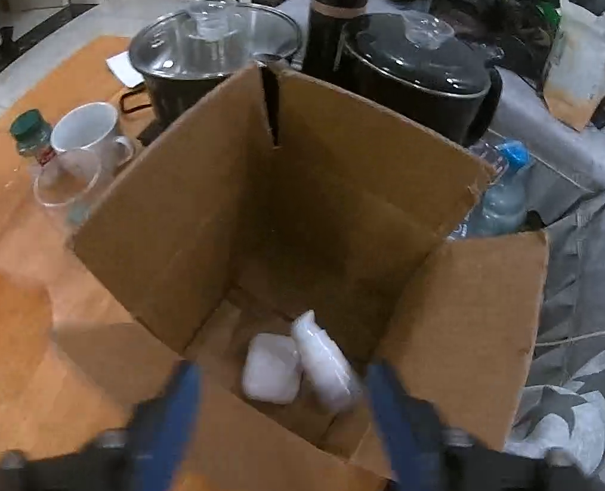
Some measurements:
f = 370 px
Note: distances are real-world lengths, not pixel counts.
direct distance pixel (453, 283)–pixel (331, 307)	131 millimeters
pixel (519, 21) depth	739 millimeters
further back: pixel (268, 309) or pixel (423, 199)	pixel (268, 309)
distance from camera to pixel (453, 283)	204 millimeters
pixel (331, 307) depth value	313 millimeters
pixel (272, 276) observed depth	322 millimeters
